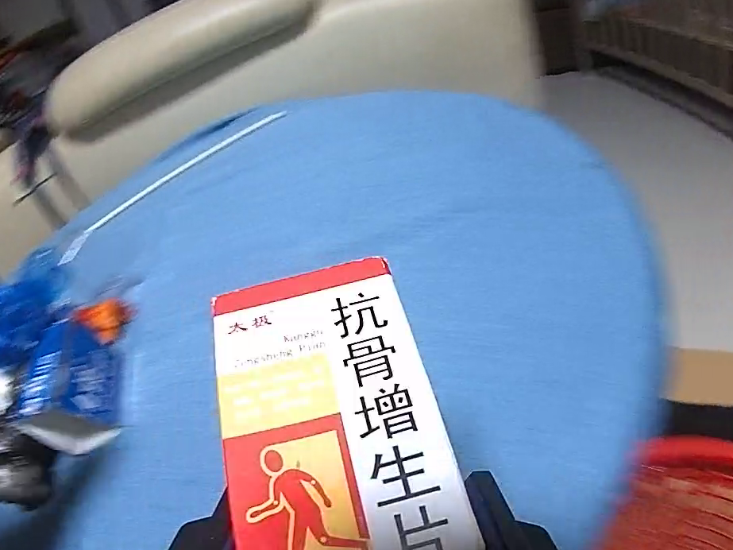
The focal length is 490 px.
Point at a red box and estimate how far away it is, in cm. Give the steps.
Position in the image: (341, 433)
Endpoints: (224, 469), (441, 416)
Apparent span = sqrt((441 - 224)**2 + (469 - 416)**2) = 223 px
Physical span ~ 4.3 cm
Distance from the camera = focal length * physical span / apparent span = 490 * 4.3 / 223 = 9.4 cm
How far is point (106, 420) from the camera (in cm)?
29.9
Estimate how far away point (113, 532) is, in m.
0.248
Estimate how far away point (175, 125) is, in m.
0.753
